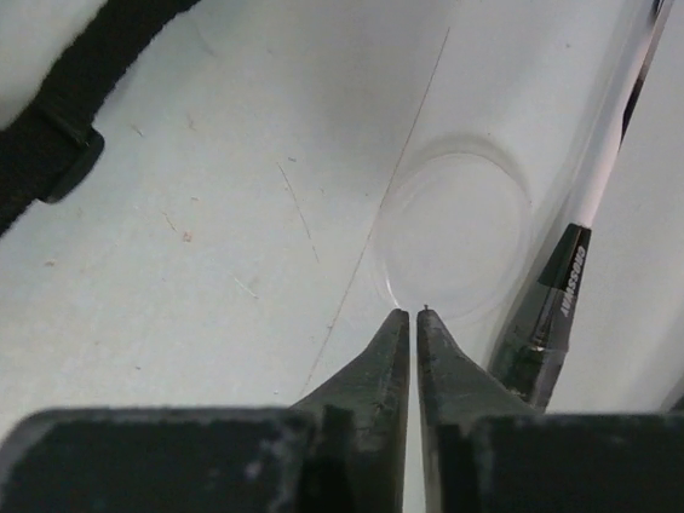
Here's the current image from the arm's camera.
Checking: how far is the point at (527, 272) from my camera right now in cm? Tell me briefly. Roughly 20.5 centimetres from the viewpoint.
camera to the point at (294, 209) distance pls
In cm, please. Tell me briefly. Depth: 16.4 centimetres.
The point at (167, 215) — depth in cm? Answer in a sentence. It's 15.2 centimetres away.
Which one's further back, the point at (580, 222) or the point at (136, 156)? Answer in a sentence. That's the point at (580, 222).
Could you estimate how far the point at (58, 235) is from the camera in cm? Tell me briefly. Approximately 14.5 centimetres.
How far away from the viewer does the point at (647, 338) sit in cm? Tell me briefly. Somewhere near 24.9 centimetres.
